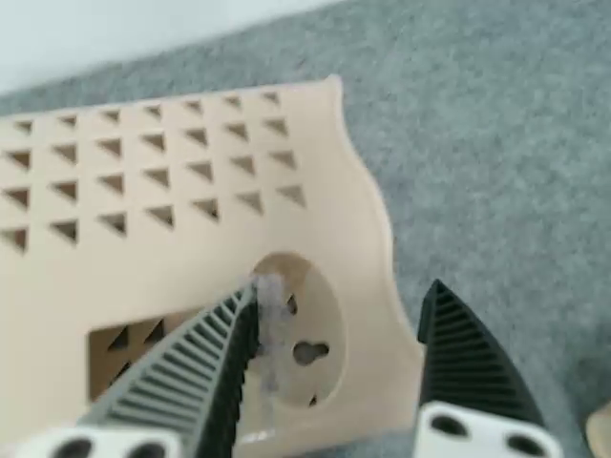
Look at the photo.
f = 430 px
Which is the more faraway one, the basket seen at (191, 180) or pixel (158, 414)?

The basket seen at (191, 180).

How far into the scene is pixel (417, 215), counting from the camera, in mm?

About 191 millimetres.

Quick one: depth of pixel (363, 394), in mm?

About 160 millimetres.

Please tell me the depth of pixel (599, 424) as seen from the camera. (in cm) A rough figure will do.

About 17 centimetres.

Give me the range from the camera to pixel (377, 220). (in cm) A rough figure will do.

About 18 centimetres.

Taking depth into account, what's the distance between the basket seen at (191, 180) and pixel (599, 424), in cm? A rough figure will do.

About 19 centimetres.

